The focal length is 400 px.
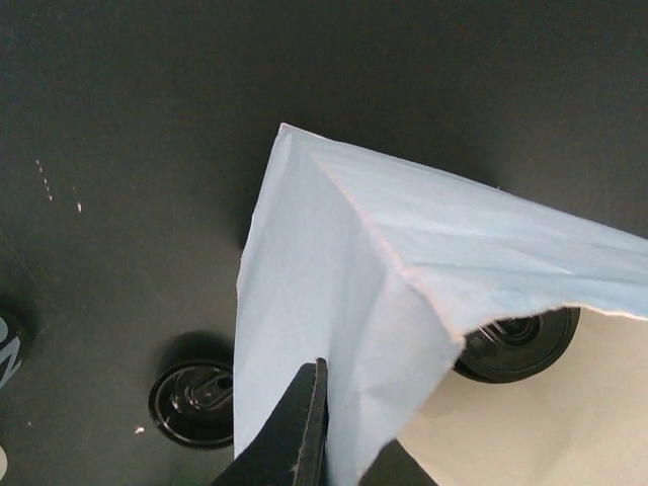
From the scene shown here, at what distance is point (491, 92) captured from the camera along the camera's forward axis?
314 millimetres

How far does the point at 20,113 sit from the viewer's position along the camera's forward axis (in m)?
0.28

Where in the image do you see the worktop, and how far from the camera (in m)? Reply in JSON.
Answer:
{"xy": [122, 152], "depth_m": 0.292}

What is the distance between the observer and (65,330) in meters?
0.32

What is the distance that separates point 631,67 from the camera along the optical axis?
0.32 m

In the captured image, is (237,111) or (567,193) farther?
(567,193)

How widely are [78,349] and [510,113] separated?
1.326ft

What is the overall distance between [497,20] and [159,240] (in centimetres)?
31.2

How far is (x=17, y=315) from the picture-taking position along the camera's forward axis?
312 mm

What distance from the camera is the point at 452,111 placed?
0.31 metres

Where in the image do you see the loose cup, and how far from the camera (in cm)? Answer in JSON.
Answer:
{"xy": [191, 404], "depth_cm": 33.8}

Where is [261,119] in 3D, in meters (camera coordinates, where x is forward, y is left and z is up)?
(0.299, 0.048, 0.095)

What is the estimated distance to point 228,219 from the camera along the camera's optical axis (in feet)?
1.03

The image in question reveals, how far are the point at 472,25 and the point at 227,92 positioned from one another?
0.19 meters

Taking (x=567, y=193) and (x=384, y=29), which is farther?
(x=567, y=193)

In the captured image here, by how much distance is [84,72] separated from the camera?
0.908 ft

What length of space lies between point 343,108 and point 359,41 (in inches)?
1.96

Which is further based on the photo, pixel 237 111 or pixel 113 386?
pixel 113 386

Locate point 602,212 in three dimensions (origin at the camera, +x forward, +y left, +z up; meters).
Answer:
(0.351, -0.249, 0.030)
